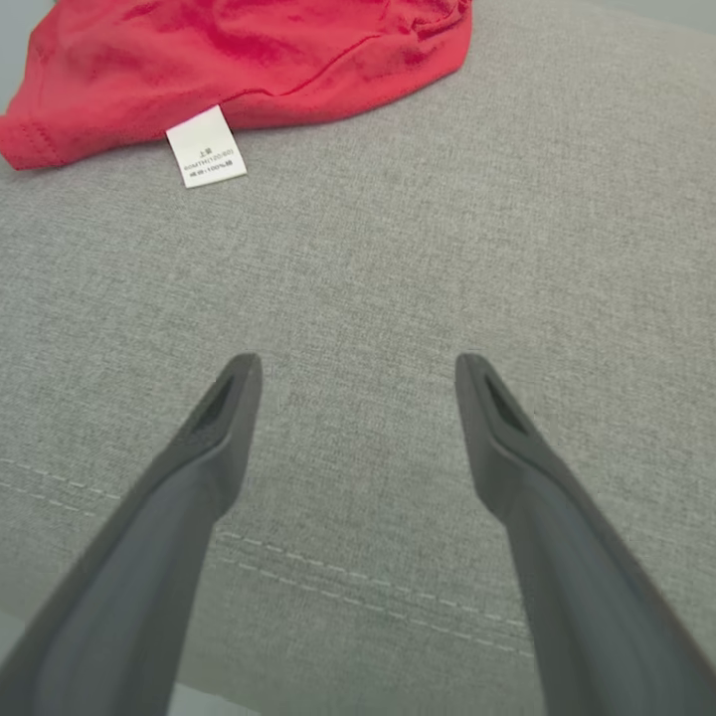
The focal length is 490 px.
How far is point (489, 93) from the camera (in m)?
0.252
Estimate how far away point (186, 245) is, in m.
0.183
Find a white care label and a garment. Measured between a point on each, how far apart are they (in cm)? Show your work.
White care label: at (199, 137), depth ≈ 20.6 cm
Garment: at (305, 61), depth ≈ 22.4 cm
Offset across the image ≈ 6.2 cm
Depth offset = 22.4 - 20.6 = 1.8 cm
Straight-line distance = sqrt(offset across the image^2 + depth offset^2) = sqrt(6.2^2 + 1.8^2) = 6.5 cm
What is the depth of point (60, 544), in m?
0.158
